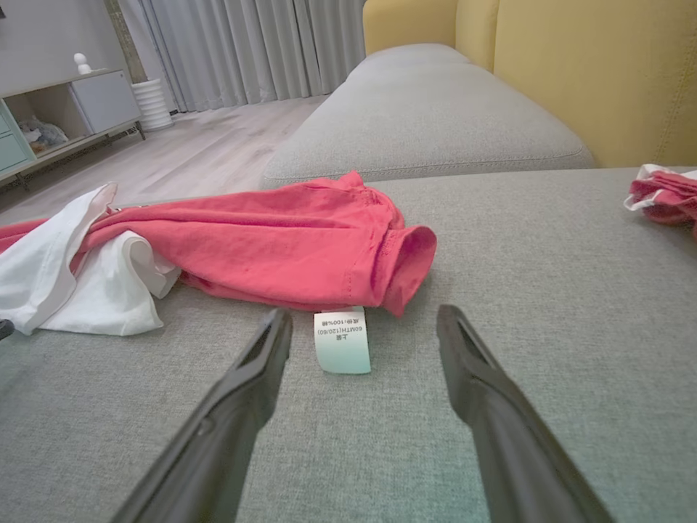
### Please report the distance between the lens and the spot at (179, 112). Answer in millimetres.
3738

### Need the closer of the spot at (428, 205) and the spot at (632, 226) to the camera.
spot at (632, 226)

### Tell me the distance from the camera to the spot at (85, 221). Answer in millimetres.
264

